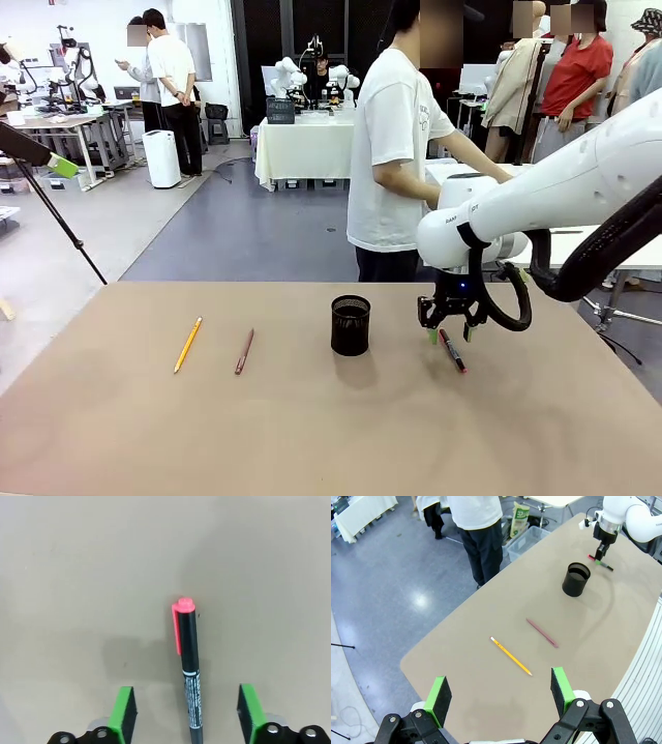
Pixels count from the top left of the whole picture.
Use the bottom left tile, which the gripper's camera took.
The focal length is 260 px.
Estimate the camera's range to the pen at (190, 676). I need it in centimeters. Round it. 16 centimeters
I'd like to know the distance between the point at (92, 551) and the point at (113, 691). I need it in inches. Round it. 4 inches
